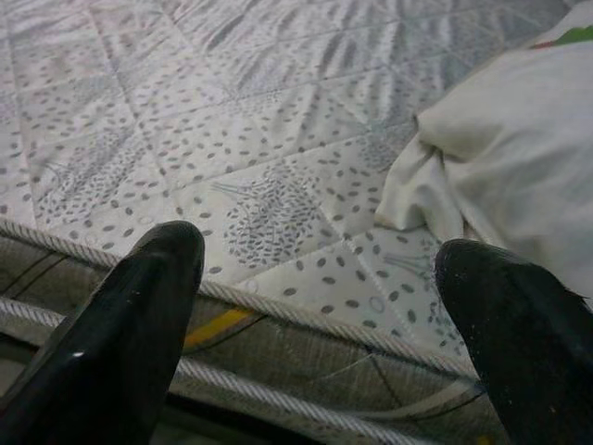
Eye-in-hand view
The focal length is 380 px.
Which is further into the scene, the surface at (53, 324) or the surface at (444, 247)?
Answer:
the surface at (53, 324)
What's the range from the camera to the surface at (151, 23)?
Answer:
about 481 mm
i need the depth for the surface at (394, 130)
Answer:
about 359 mm
Length of the straight line joining the surface at (151, 23) and the surface at (532, 239)?
Answer:
about 496 mm
Tell me whether the surface at (164, 50) is closer to the camera than the surface at (497, 194). (Y/N)
Answer:
N
distance from the surface at (53, 324) to the surface at (497, 194)?
Answer:
about 326 mm
